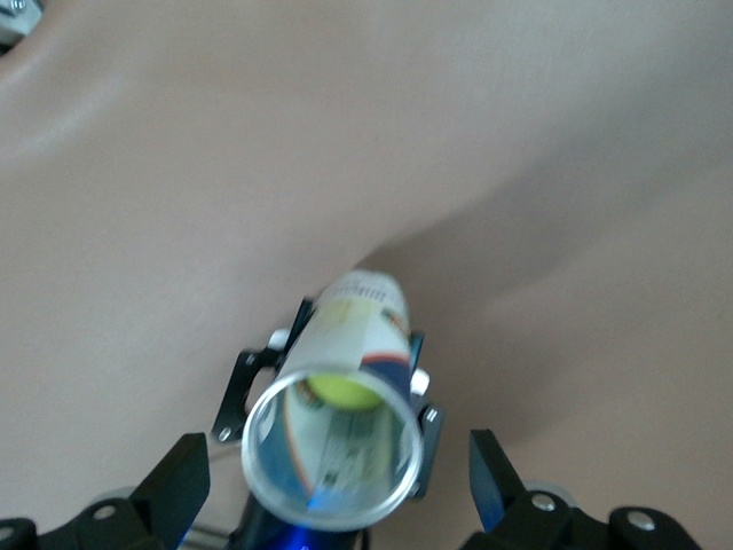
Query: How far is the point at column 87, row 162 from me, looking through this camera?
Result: 0.386 m or so.
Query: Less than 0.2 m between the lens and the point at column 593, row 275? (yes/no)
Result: No.
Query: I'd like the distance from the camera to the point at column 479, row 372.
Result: Its depth is about 0.395 m.
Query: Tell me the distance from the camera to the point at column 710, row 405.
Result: 0.376 m from the camera.
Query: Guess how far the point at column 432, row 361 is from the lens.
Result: The depth is 0.397 m.
